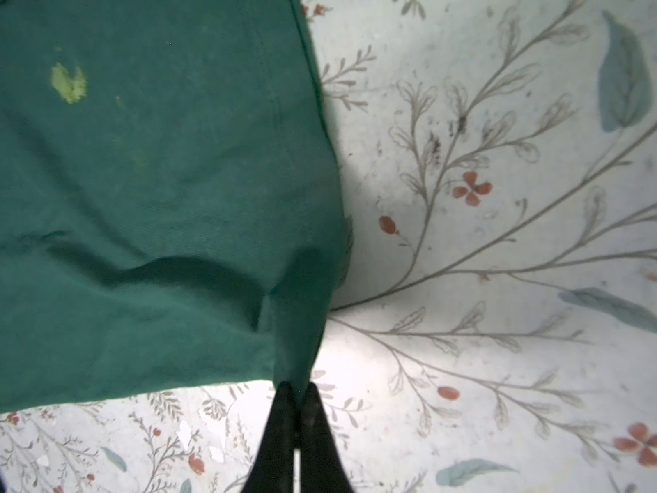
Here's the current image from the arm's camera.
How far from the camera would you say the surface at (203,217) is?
129 mm
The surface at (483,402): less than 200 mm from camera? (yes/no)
yes
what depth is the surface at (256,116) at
120 mm
